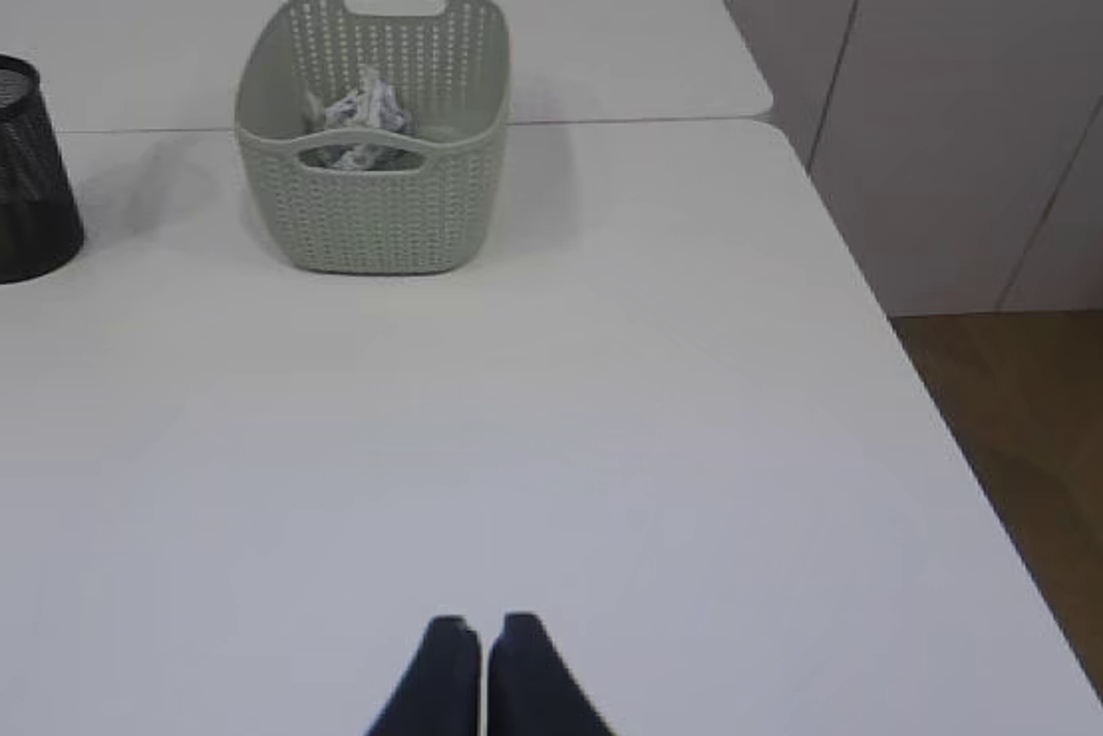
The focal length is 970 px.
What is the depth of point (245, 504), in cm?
45.6
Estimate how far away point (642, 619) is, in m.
0.41
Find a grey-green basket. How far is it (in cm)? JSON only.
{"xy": [374, 199], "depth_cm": 53.6}
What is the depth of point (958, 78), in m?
1.32
